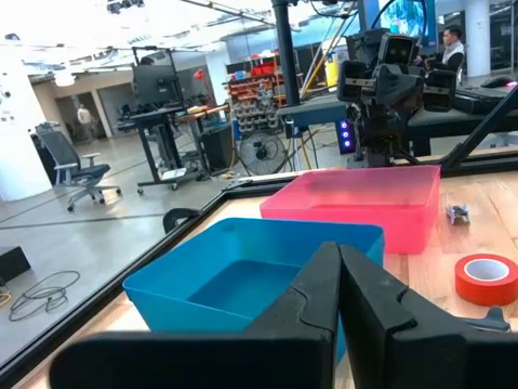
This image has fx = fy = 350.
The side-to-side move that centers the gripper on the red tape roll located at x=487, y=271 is 18.3 cm right.
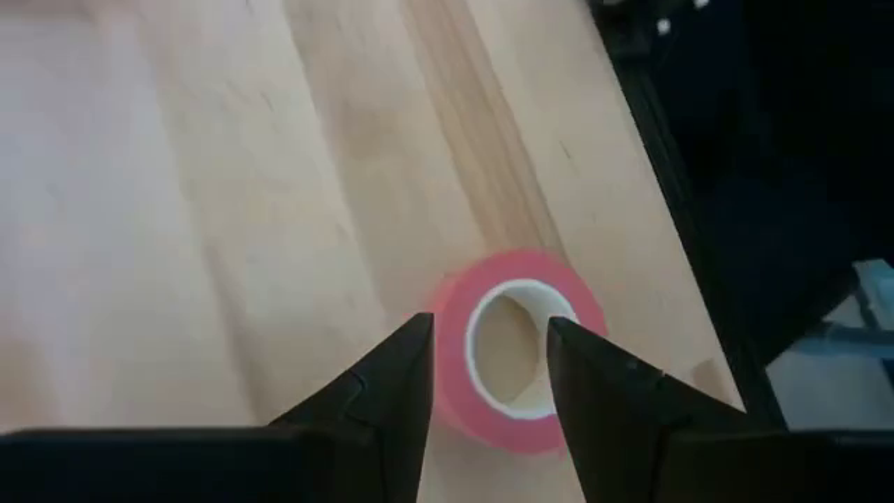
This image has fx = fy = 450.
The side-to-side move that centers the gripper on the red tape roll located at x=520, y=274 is 1.2 cm right.
